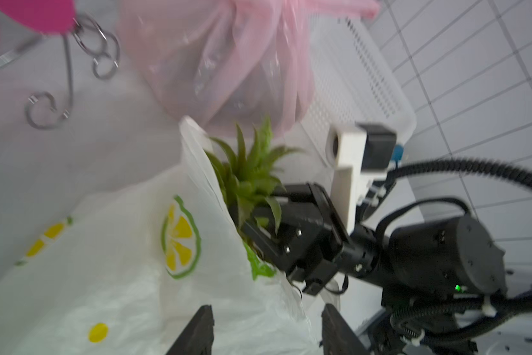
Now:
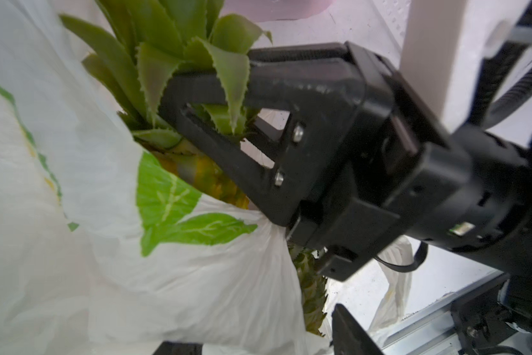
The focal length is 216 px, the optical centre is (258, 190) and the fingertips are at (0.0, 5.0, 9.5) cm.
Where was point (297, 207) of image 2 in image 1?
[294, 262]
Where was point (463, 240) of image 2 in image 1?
[359, 273]
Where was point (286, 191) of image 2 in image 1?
[290, 256]
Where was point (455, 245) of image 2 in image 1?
[357, 275]
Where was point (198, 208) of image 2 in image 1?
[260, 262]
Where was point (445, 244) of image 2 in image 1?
[353, 275]
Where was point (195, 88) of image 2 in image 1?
[259, 211]
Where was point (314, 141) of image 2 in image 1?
[305, 236]
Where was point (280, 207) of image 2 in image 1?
[285, 262]
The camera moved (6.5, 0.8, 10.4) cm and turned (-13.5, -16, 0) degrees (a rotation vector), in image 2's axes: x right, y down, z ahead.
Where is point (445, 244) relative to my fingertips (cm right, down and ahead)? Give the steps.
Match in image 1: (353, 275)
Lens distortion: small, but non-square pixels can throw off triangulation
Depth ≈ 9.9 cm
Right of the camera ≈ 8.5 cm
Down from the camera ≈ 2.3 cm
From the fingertips = (right, down, depth) − fingertips = (8.5, 2.3, 9.9) − (0.0, 5.0, 9.5) = (8.5, -2.7, 0.4) cm
Between the fingers? no
